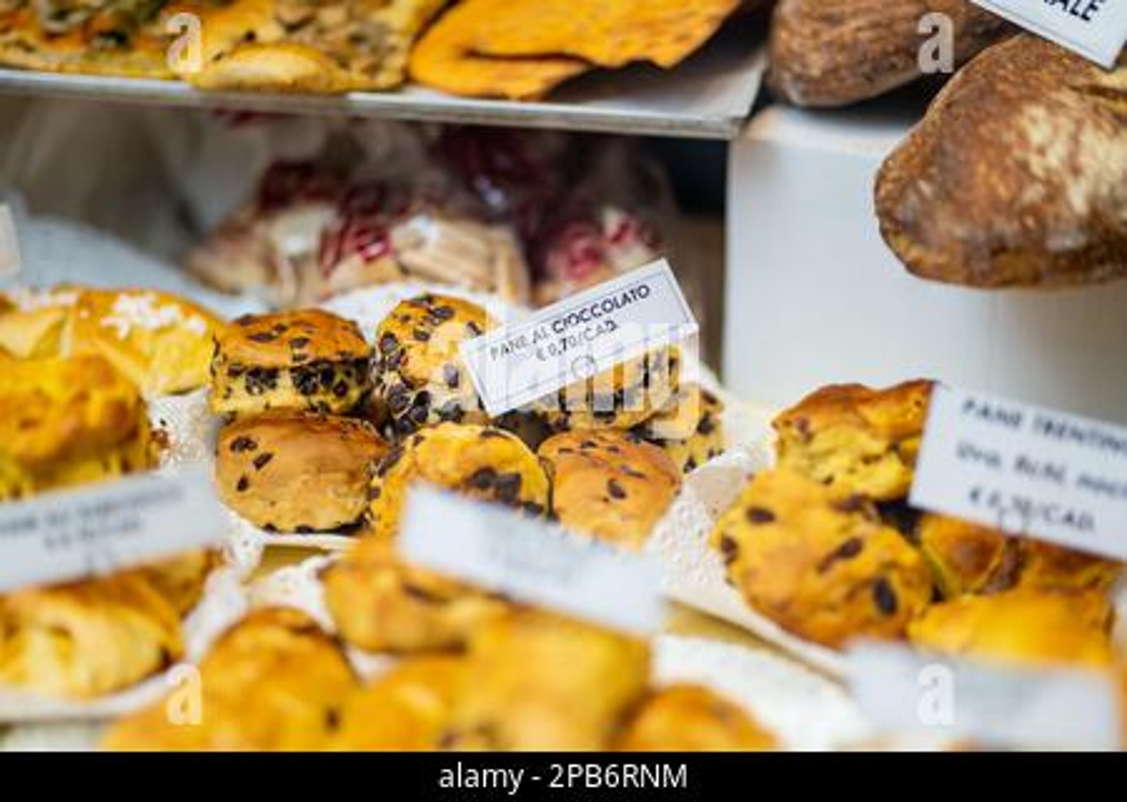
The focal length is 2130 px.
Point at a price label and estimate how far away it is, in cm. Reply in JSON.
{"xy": [985, 700], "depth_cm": 66.2}
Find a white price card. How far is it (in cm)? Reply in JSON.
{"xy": [532, 562], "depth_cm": 68.0}
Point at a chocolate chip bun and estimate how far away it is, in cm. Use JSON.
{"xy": [820, 562], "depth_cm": 72.5}
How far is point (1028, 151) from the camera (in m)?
0.799
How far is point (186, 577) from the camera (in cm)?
74.7
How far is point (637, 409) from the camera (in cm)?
86.7
